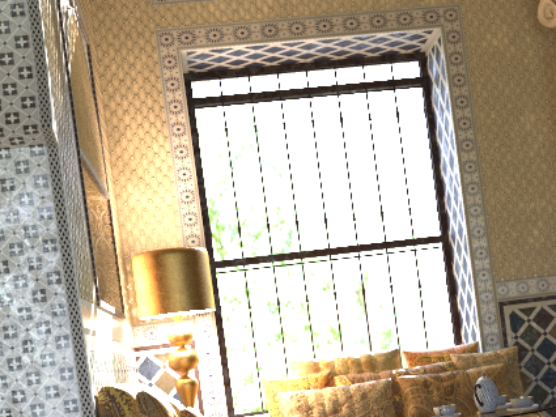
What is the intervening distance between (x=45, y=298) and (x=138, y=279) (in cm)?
408

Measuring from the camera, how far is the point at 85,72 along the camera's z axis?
34.9 feet

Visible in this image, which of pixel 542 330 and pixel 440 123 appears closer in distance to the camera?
pixel 542 330

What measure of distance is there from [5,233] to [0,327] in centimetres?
57

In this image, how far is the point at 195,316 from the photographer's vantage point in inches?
482

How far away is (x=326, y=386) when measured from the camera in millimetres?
11781

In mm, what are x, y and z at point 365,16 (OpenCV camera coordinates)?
(955, -2042, 12780)

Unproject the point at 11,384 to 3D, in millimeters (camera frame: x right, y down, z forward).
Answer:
(-1620, 1080, 7162)

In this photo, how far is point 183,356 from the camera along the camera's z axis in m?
11.3

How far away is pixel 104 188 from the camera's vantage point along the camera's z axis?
10.7 meters

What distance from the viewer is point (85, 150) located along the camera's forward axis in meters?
9.50

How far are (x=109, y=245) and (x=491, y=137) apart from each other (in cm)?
435

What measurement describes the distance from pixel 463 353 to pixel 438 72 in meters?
3.20

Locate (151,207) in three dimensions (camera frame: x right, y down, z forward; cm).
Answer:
(-131, 0, 1238)

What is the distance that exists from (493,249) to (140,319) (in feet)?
12.6

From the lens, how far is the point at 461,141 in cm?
1265

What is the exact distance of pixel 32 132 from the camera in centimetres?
723

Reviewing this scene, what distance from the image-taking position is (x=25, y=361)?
23.6 feet

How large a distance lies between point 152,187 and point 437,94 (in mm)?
3421
